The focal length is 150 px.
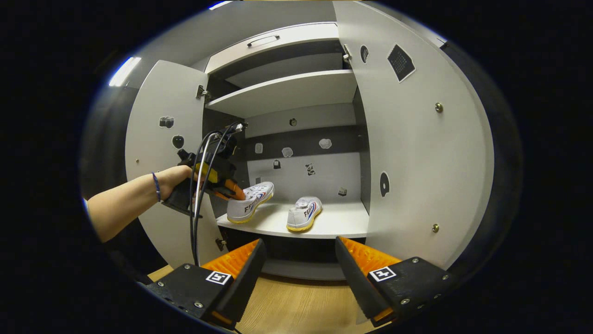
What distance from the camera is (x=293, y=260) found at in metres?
0.442

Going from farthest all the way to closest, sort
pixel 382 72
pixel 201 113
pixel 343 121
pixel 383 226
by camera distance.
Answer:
pixel 343 121 > pixel 201 113 > pixel 383 226 > pixel 382 72

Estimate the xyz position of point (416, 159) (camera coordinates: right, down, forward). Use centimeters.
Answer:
(11.5, -1.2, 10.7)

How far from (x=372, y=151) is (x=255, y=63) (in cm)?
54.7

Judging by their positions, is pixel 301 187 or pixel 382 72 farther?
pixel 301 187

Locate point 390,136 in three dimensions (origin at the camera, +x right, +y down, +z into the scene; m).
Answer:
(0.126, -0.053, 0.165)

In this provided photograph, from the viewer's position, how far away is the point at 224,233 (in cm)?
46.6

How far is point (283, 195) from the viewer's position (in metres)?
0.659

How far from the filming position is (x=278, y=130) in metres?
0.626

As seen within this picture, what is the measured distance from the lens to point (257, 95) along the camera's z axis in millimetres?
422

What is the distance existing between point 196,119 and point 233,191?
0.307m

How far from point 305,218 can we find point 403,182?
0.885ft

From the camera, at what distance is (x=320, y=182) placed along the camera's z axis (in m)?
0.611

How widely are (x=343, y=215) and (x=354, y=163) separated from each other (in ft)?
0.821

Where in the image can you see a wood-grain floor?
(296,308)

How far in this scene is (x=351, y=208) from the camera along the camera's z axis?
484mm

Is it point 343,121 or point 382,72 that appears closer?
point 382,72

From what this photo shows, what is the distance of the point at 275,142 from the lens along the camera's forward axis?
635 mm
